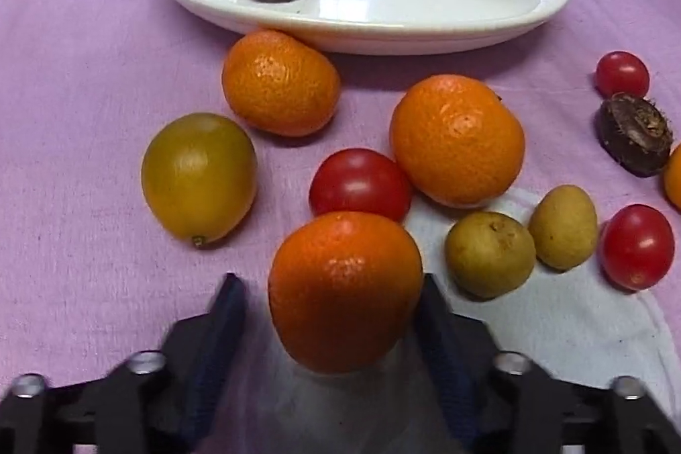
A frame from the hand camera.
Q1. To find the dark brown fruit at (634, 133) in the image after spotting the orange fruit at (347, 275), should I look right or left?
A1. Right.

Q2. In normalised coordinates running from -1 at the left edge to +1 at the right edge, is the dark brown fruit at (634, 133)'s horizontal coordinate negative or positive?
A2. Positive.

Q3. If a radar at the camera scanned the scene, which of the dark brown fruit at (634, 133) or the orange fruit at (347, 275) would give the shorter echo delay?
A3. The orange fruit.

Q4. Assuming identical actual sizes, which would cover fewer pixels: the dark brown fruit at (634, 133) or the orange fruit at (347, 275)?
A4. The dark brown fruit.

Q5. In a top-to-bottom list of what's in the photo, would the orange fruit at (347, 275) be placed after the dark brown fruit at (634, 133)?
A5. Yes.

